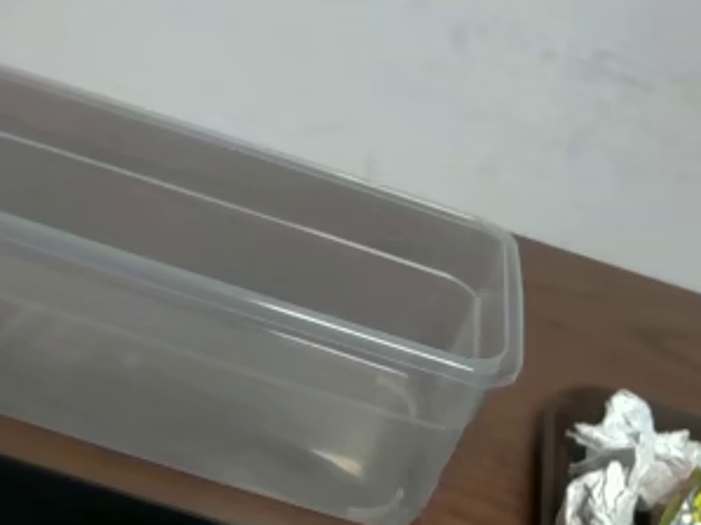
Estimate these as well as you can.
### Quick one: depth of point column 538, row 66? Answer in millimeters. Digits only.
564

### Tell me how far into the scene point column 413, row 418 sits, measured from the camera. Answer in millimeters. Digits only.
285

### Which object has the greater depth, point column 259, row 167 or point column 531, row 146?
point column 531, row 146

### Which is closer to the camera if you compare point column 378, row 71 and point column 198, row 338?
point column 198, row 338

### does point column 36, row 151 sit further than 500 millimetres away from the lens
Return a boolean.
False

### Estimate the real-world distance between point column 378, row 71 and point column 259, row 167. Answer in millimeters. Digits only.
231

